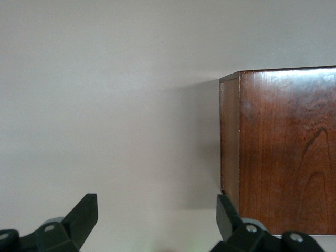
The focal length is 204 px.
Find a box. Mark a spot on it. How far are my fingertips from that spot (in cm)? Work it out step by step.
Where the fingertips would meet: at (157, 205), depth ≈ 16.4 cm
Box: at (286, 157), depth ≈ 39.8 cm
Forward = object depth − fingertip depth = 39.8 − 16.4 = 23.4 cm
Right of the fingertips ≈ 24.0 cm
Down from the fingertips ≈ -0.4 cm
Straight-line distance = √(forward² + right² + down²) = √(23.4² + 24.0² + (-0.4)²) = 33.5 cm
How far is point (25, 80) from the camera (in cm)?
62.0
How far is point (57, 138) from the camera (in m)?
0.645
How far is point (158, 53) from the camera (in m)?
0.584
